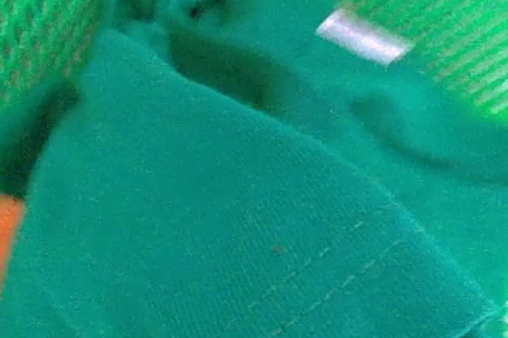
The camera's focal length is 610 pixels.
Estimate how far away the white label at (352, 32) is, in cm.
22.2
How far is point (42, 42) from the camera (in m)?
0.22
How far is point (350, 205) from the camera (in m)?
0.10
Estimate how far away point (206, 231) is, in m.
0.11
